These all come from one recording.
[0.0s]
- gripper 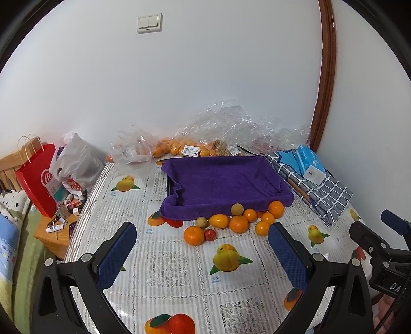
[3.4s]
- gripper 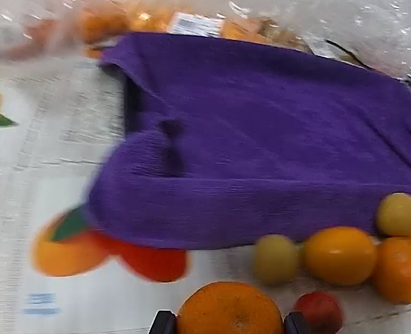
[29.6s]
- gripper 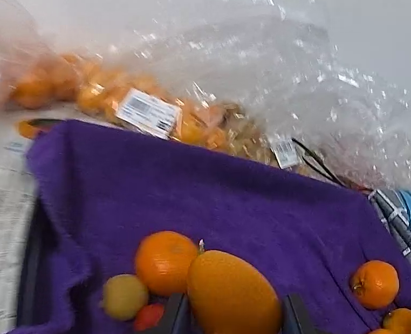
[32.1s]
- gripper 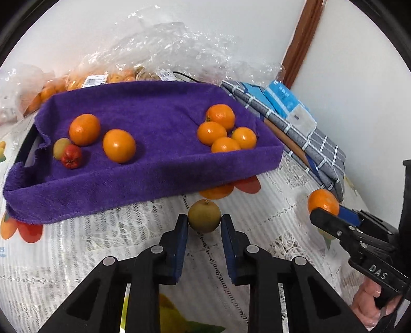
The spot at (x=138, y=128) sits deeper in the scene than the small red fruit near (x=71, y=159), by 7.7 cm.
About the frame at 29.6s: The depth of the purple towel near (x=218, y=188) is 29.7 cm.
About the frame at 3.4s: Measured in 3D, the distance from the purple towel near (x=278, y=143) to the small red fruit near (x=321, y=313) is 14.2 cm.
